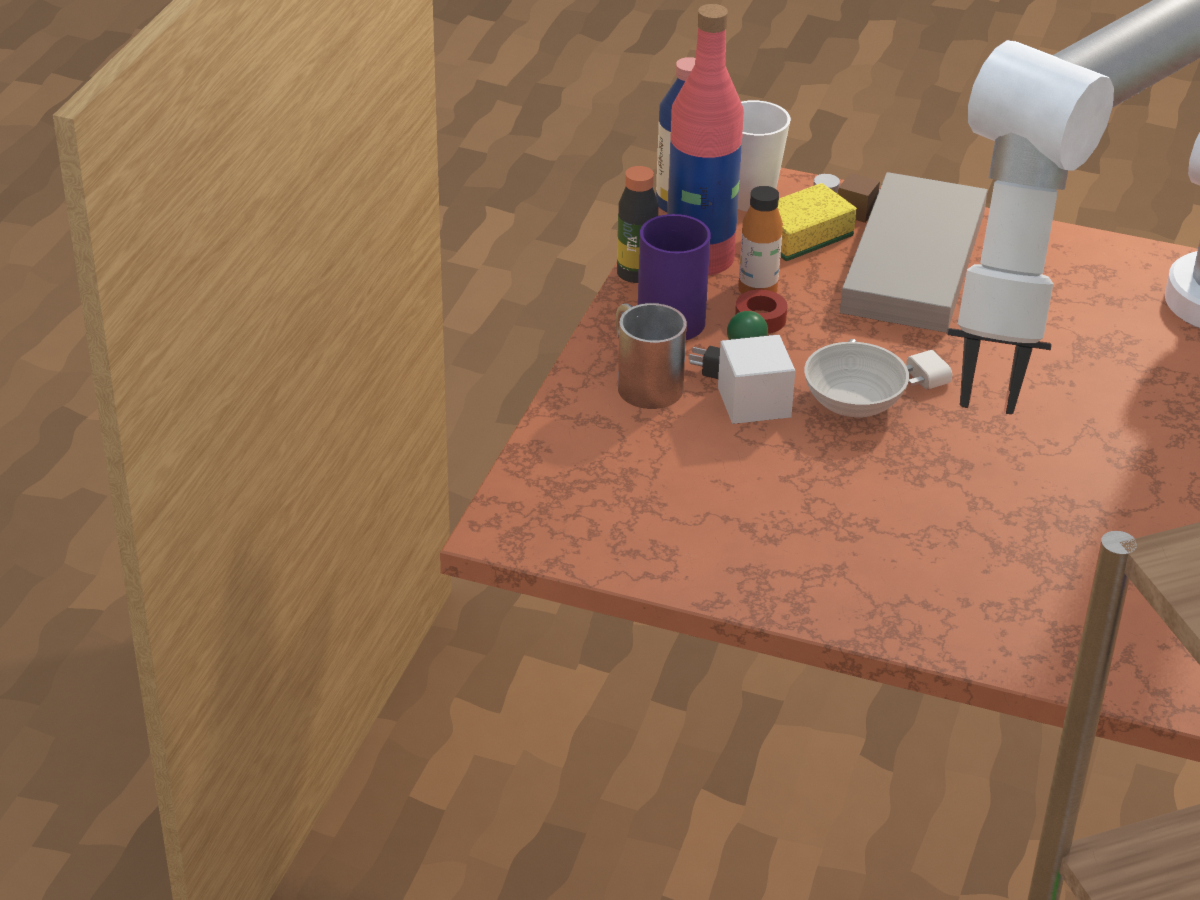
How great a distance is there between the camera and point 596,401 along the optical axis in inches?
91.10

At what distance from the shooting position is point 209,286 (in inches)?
89.98

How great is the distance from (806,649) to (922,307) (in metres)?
0.507

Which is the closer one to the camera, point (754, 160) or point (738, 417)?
point (738, 417)

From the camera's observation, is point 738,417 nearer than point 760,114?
Yes

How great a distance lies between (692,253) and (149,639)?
0.680 m

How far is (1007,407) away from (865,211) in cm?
55.2

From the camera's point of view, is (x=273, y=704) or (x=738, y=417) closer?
(x=738, y=417)

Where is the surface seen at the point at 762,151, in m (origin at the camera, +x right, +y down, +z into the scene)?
(0.180, -0.331, 2.533)

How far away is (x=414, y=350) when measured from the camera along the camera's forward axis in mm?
2915

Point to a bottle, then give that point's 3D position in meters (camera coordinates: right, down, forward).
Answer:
(708, 141), at (0.113, -0.322, 2.385)

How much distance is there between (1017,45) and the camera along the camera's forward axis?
2.024 metres

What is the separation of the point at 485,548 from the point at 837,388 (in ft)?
1.407

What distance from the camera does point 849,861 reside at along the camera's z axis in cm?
291.4

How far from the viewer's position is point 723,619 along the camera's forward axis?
6.780 feet

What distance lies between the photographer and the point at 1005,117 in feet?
6.579

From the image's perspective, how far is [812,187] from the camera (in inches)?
100.95

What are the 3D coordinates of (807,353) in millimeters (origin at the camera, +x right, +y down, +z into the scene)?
(216, -101, 2384)

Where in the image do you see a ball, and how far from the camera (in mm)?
[747,326], 2355 mm
